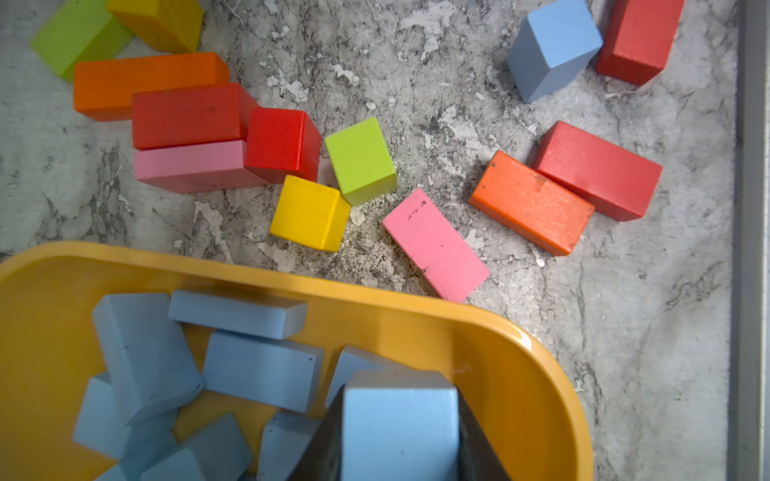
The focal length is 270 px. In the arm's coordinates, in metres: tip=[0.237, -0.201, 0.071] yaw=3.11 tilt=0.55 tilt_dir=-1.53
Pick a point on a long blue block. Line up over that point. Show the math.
Long blue block: pixel (268, 371)
Where the gripper would land: (393, 397)
Offset right in the picture: about -0.068 m
Offset up in the picture: about -0.008 m (as if seen from straight overhead; perspective puts the point's pixel above the landing spot)
Picture right, in the arm's axes = (cos(yaw), sin(yaw)) = (cos(3.11), sin(3.11)) = (-1.000, 0.032)
Picture up, in the arm's axes = (-sin(yaw), cos(yaw)) = (-0.032, -1.000)
Move = offset right * picture right + offset up * picture up = -0.068 * (-1.000, 0.032) + (-0.008) * (-0.032, -1.000) = (0.068, 0.006) m
New position = tip + move = (0.237, -0.201) + (0.068, 0.006) = (0.305, -0.195) m
Length of the move = sqrt(0.068^2 + 0.006^2) = 0.068 m
Lined up already (within 0.02 m)? 0.068 >= 0.02, so no
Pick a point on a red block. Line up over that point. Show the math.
Red block: pixel (613, 177)
Where the gripper would land: (393, 397)
Offset right in the picture: about 0.115 m
Offset up in the picture: about 0.087 m
Picture right, in the arm's axes = (cos(yaw), sin(yaw)) = (cos(3.11), sin(3.11)) = (-1.000, 0.032)
Picture up, in the arm's axes = (-sin(yaw), cos(yaw)) = (-0.032, -1.000)
Move = offset right * picture right + offset up * picture up = 0.115 * (-1.000, 0.032) + 0.087 * (-0.032, -1.000) = (-0.118, -0.083) m
New position = tip + move = (0.237, -0.201) + (-0.118, -0.083) = (0.119, -0.284) m
Length of the move = sqrt((-0.118)^2 + (-0.083)^2) = 0.144 m
Lined up already (within 0.02 m)? 0.144 >= 0.02, so no
